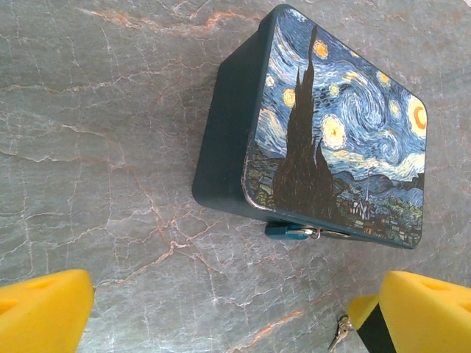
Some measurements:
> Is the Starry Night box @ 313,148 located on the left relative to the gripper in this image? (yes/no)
no
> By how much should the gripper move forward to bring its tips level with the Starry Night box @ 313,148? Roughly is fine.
about 4 inches
